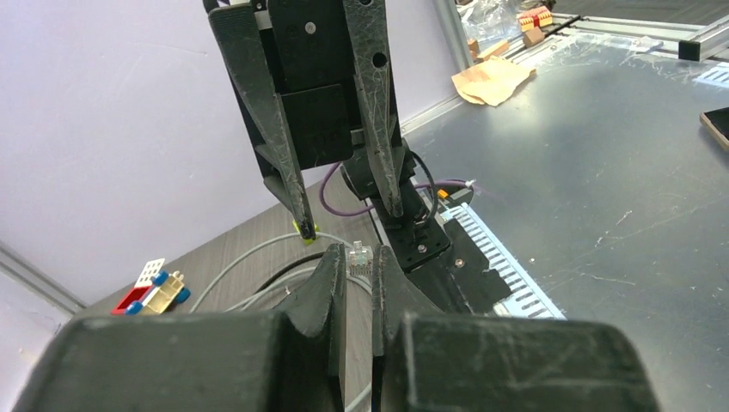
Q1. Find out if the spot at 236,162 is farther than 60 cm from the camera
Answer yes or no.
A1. Yes.

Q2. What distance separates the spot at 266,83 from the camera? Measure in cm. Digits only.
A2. 18.4

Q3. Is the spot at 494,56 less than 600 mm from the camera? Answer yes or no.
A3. No.

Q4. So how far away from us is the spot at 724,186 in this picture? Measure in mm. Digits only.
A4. 353

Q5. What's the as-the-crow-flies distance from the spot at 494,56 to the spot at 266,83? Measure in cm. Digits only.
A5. 71.0

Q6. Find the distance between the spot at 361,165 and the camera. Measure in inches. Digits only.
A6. 17.5

